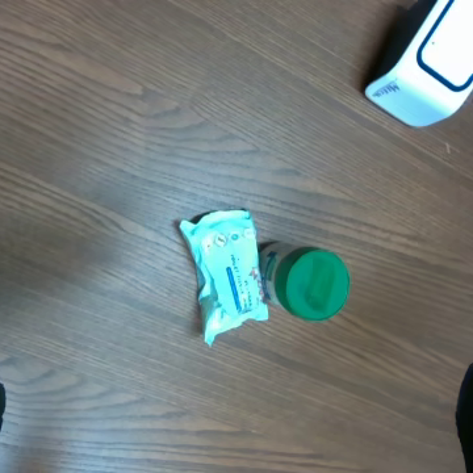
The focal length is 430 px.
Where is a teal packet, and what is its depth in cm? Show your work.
Pixel: (221, 237)
Endpoints: (214, 212), (238, 325)
Apparent size = √((238 − 214)² + (325 − 212)²) = 116 px
Actual size ≈ 11.6 cm
Distance from the camera = focal length × actual size ÷ apparent size = 430 × 11.6 ÷ 116 = 43.0 cm
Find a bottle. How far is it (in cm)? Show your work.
Pixel: (305, 273)
Endpoints: (262, 276), (348, 289)
Apparent size = √((348 − 262)² + (289 − 276)²) = 87 px
Actual size ≈ 8.1 cm
Distance from the camera = focal length × actual size ÷ apparent size = 430 × 8.1 ÷ 87 = 40.0 cm
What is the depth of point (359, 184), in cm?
48.7
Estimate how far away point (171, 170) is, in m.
0.428
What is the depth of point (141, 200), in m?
0.421
